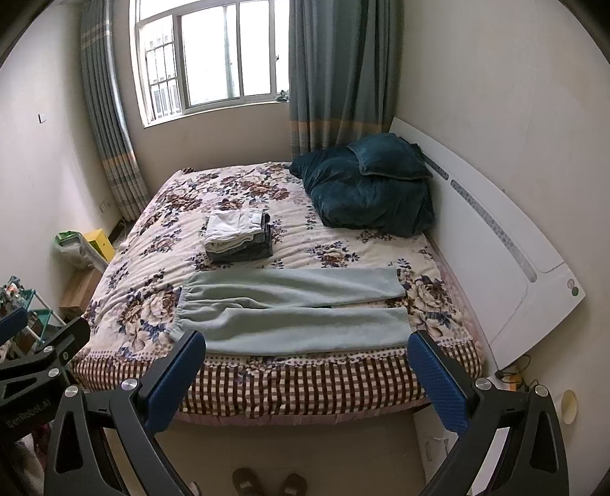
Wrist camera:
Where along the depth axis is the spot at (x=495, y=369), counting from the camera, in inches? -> 26.6 inches
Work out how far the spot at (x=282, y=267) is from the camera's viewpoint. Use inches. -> 42.4 inches
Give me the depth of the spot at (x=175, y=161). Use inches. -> 83.2 inches
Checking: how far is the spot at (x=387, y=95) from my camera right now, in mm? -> 1686 millimetres
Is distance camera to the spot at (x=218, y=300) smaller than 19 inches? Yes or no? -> No
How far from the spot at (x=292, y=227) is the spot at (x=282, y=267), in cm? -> 29.8 centimetres
